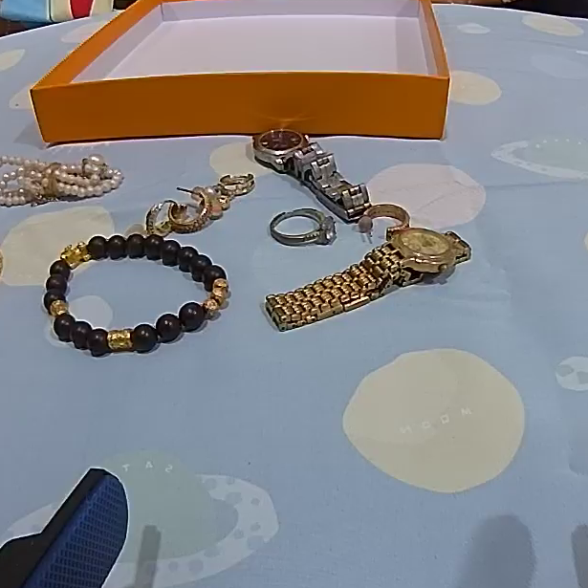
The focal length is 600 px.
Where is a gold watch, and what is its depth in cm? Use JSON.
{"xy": [413, 252], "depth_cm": 19.8}
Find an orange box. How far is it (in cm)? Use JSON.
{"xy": [254, 54], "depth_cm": 35.6}
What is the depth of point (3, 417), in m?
0.156
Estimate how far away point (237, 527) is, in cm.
13.7
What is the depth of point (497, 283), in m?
0.201
